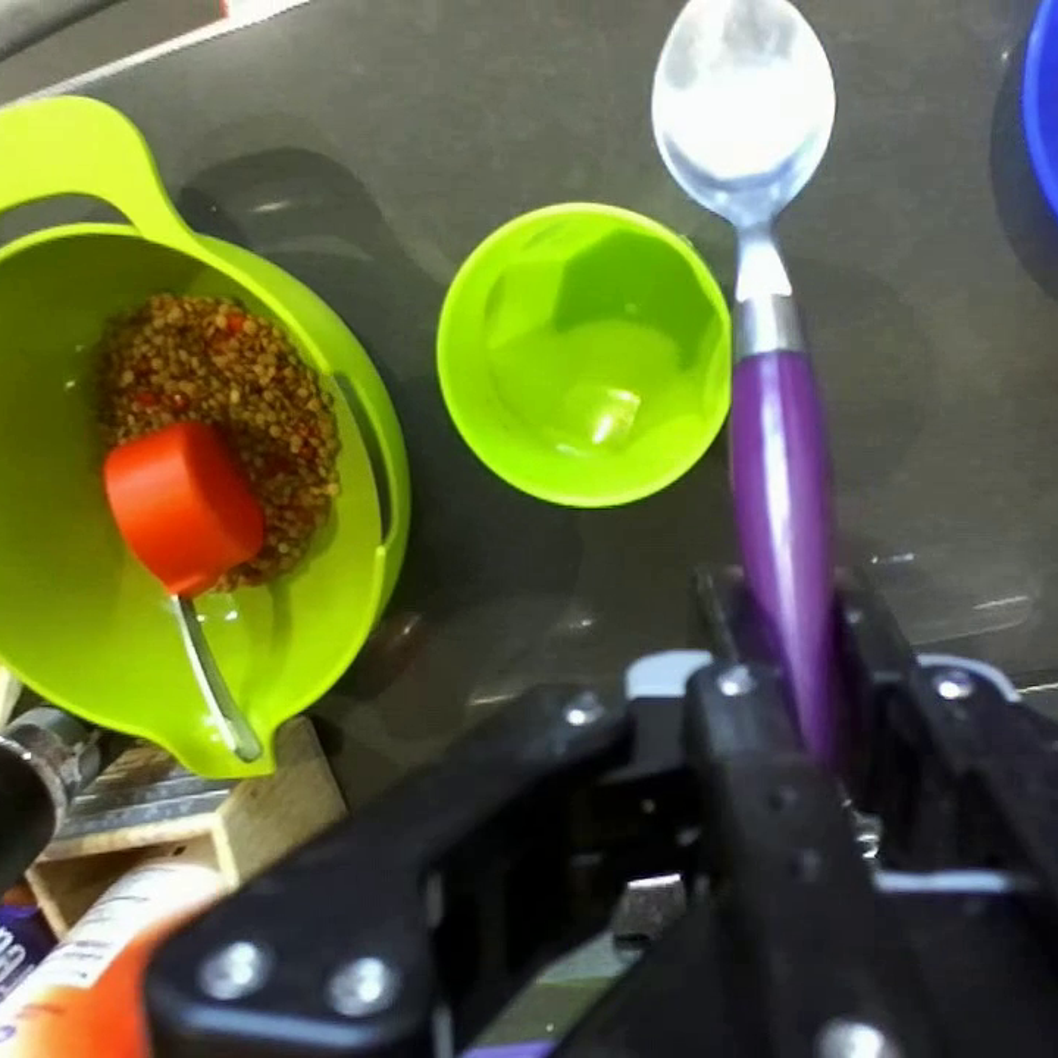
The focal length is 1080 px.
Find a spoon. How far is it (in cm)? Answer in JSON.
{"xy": [745, 78], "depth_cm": 19.4}
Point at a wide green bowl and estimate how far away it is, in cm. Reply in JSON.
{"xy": [53, 597], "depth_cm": 43.0}
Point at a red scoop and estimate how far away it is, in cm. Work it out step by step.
Pixel: (184, 504)
Opposite edges: (143, 437), (223, 575)
Size in pixels = √((223 - 143)² + (575 - 437)²) = 160 px
Physical size ≈ 5.9 cm
Distance = focal length · physical size / size in pixels = 1080 · 5.9 / 160 = 39.8 cm
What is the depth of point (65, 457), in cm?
44.1
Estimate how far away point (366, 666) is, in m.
0.48
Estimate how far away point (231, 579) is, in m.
0.46
